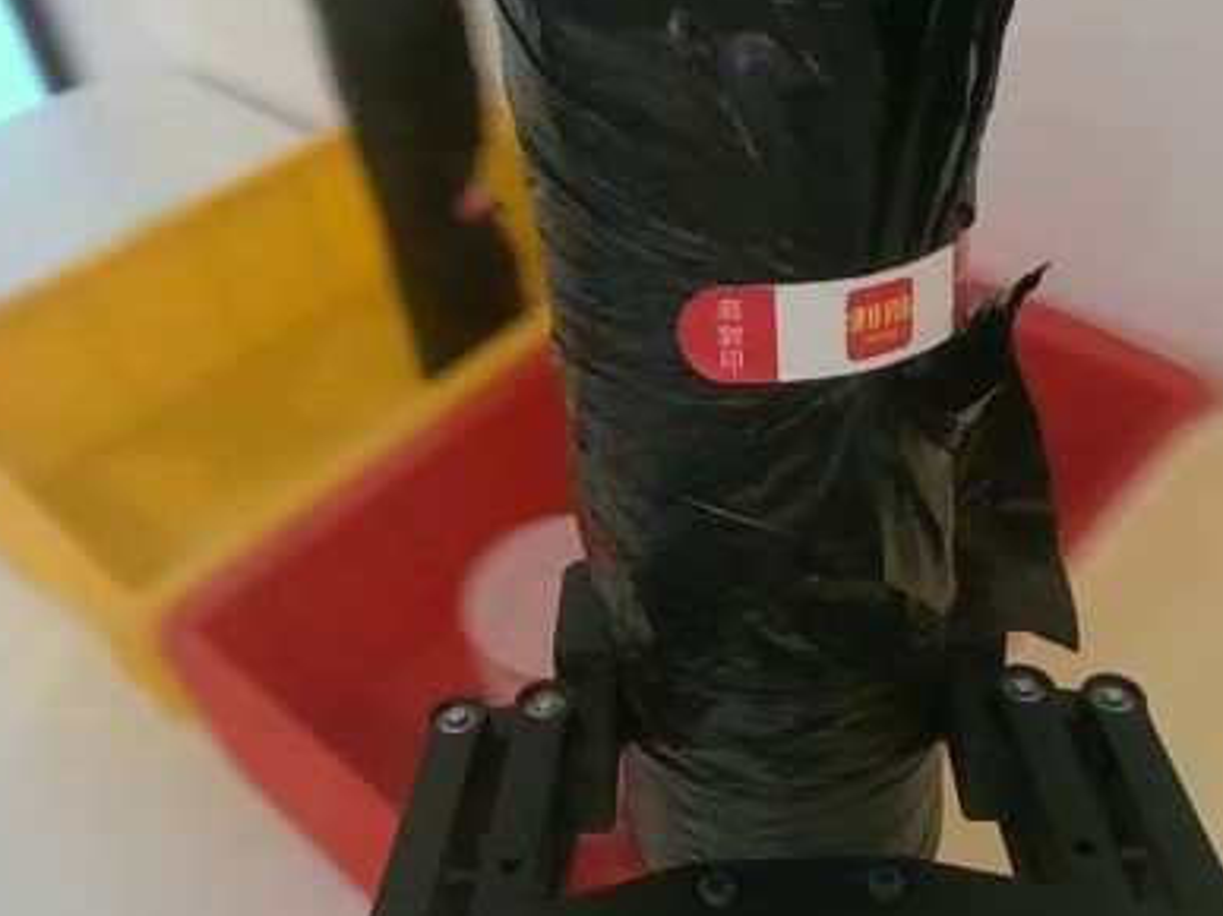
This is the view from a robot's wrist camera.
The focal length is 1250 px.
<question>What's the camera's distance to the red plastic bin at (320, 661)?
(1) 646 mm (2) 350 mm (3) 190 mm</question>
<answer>(2) 350 mm</answer>
